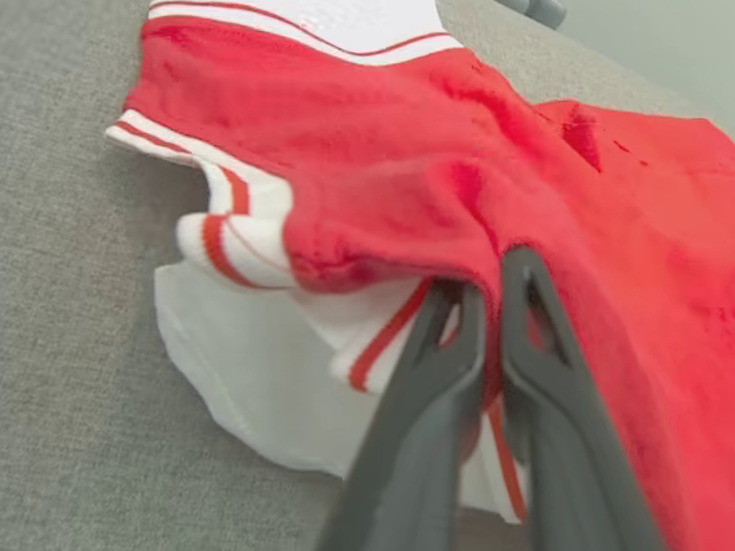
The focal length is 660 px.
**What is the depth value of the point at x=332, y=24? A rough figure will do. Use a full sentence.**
In this image, the depth of the point at x=332, y=24 is roughly 12in.

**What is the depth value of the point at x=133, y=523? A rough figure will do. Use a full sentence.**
In this image, the depth of the point at x=133, y=523 is roughly 8in.

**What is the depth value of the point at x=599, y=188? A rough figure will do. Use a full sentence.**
In this image, the depth of the point at x=599, y=188 is roughly 13in.

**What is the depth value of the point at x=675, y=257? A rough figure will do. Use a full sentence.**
In this image, the depth of the point at x=675, y=257 is roughly 12in.

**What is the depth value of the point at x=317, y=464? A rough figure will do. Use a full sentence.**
In this image, the depth of the point at x=317, y=464 is roughly 8in.

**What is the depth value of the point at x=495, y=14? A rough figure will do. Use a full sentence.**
In this image, the depth of the point at x=495, y=14 is roughly 17in.

